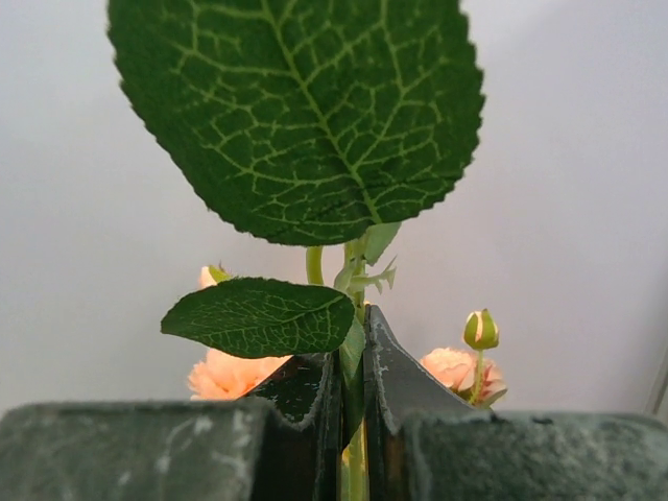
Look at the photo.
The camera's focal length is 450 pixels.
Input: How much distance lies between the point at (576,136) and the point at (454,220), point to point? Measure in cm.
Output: Estimated: 15.4 centimeters.
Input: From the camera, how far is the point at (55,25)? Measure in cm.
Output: Roughly 47.1 centimeters.
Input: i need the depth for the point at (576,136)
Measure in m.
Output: Close to 0.454 meters.
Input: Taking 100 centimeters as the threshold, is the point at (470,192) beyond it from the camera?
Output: no
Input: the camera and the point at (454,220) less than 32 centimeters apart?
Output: no
